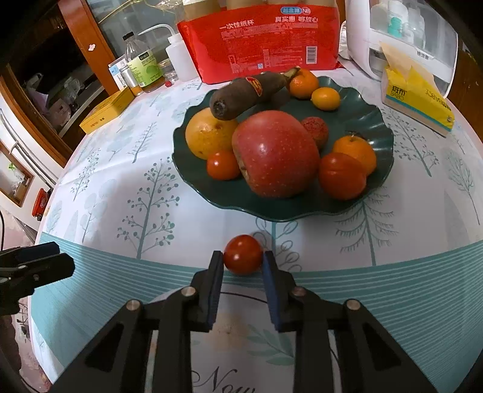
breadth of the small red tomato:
0.025 meters
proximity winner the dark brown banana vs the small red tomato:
the small red tomato
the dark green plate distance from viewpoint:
0.148 meters
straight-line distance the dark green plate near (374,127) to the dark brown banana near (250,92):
0.138 meters
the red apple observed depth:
0.104 meters
